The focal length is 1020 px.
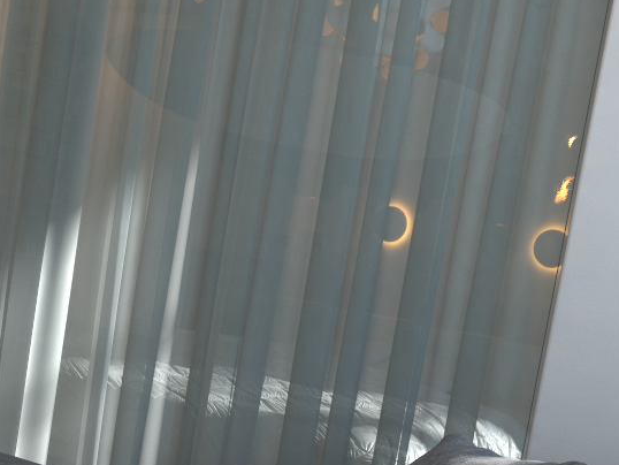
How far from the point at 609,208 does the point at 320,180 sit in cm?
69

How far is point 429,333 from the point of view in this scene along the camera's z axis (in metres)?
2.29

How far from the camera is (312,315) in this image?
244 cm

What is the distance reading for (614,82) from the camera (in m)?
2.14

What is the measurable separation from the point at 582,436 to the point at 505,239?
457 millimetres

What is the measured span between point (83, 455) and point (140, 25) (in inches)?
45.1

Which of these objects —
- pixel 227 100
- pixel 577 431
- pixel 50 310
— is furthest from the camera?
pixel 50 310

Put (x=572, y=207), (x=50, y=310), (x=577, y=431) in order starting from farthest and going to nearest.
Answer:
1. (x=50, y=310)
2. (x=572, y=207)
3. (x=577, y=431)

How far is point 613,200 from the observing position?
2.11 meters

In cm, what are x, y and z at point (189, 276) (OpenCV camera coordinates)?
(-31, 11, 263)

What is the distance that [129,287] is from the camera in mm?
2719

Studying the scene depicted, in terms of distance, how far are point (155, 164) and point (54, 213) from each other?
36 cm

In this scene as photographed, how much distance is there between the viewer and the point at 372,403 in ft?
7.68

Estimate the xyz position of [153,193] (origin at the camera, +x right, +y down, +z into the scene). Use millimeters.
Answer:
(-402, -95, 2705)

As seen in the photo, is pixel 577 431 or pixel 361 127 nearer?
pixel 577 431

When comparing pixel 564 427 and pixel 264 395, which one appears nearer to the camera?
pixel 564 427

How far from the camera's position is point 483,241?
2.25 m

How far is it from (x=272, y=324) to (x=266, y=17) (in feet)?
2.43

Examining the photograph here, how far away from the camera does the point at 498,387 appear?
2.19m

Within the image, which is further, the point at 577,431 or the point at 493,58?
the point at 493,58

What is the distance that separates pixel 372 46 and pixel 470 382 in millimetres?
808

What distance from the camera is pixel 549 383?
7.02 ft

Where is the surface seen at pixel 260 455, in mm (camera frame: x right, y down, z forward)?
(-122, 547, 2474)
